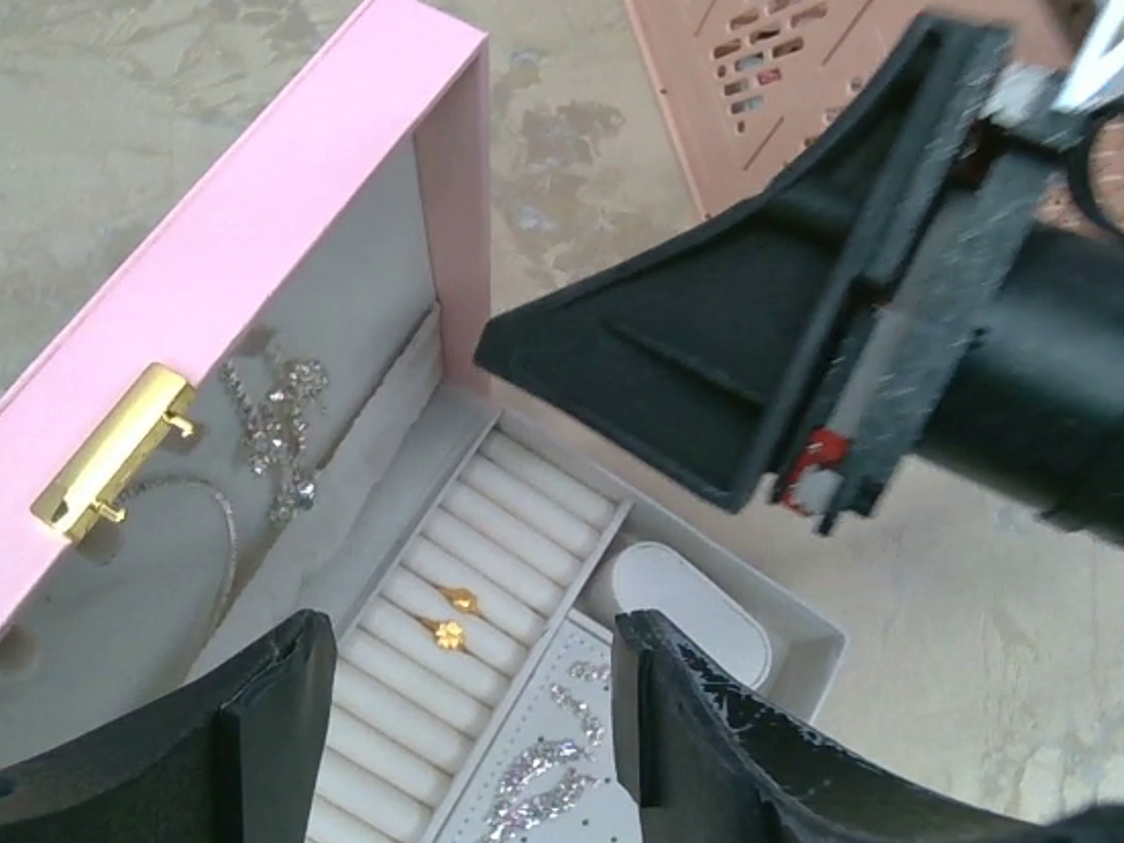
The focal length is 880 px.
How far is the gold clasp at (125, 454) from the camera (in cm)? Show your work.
Actual size ≈ 3.3 cm
Endpoints: (59, 533), (186, 382)
Size in pixels = √((186 − 59)² + (533 − 382)²) = 197 px
Depth = focal length × actual size ÷ size in pixels = 880 × 3.3 ÷ 197 = 14.7 cm
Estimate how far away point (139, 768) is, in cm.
7.8
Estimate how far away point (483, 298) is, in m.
0.280
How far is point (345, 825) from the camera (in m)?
0.301
